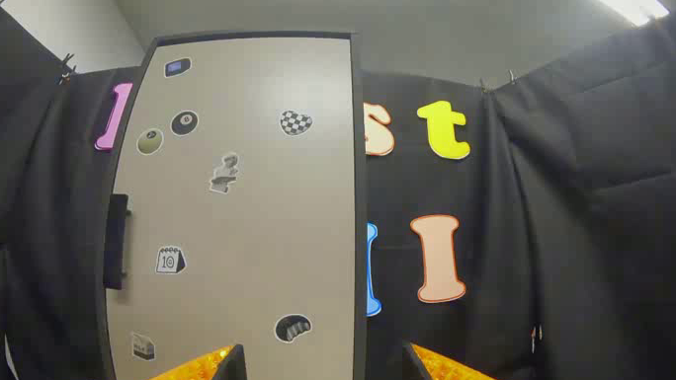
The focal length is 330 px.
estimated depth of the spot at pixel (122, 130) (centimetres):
41.9
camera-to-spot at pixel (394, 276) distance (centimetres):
88.8
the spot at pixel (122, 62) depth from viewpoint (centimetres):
170.4
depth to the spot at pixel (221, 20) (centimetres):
189.5
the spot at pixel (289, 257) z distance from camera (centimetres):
38.7
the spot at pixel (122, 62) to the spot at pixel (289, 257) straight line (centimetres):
229.0
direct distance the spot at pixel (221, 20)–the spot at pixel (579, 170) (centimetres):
234.6
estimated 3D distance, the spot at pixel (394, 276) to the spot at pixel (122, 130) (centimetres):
80.8
